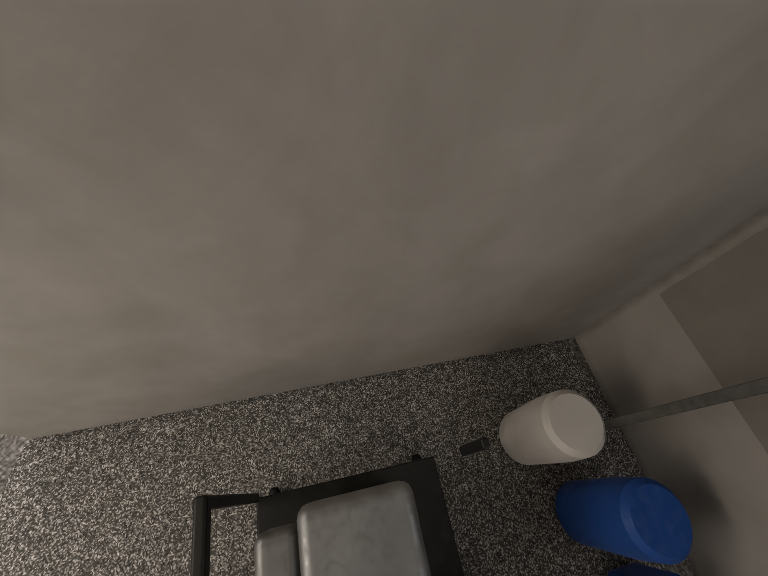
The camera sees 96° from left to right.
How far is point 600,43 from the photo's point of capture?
722 millimetres

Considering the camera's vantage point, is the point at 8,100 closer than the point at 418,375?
Yes

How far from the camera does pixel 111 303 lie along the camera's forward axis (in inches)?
44.80

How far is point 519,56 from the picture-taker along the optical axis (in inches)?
27.92

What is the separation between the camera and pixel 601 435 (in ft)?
6.107

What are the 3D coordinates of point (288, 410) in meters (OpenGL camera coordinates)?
(-0.660, -0.847, -2.391)

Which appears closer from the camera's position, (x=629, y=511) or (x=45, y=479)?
(x=629, y=511)

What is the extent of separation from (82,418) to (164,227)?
1.905 metres

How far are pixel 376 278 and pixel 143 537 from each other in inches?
81.99

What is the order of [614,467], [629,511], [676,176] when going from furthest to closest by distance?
1. [614,467]
2. [629,511]
3. [676,176]

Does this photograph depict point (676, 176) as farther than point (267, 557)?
No

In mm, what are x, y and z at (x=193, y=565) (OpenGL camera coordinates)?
(-513, -748, -932)

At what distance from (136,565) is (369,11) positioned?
9.043ft

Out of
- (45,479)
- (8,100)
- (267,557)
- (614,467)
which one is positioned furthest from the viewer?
(614,467)

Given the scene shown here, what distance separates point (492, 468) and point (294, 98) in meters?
2.457

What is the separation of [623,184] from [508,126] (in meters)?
0.592

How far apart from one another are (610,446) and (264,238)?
2.757 metres

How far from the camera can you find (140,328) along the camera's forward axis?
1311 mm

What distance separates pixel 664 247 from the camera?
5.542ft

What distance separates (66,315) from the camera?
3.749ft

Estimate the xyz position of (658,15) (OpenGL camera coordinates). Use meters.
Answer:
(0.553, 0.549, -0.697)

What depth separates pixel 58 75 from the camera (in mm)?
572

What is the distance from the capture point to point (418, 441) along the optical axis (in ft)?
7.768
